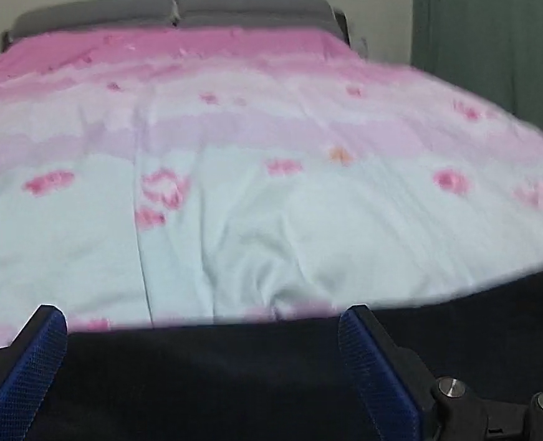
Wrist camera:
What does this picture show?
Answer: It shows a bed with a white and pink patterned sheet, seen from behind a dark two-fingered gripper.
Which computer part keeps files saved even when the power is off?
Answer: The storage drive, such as an SSD.
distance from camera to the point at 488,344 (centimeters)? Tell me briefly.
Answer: I'd estimate 25 centimeters.
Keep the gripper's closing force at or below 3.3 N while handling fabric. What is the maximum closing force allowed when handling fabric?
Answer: 3.3 N
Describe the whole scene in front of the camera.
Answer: A wide bed surface is covered with a white cloth that has pink patches and a pink band toward the far end. Something grey and padded stands at the back, and a dark area runs along the front. Two dark gripper fingers with bluish edges show at the bottom.
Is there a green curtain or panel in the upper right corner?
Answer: Yes, there is.
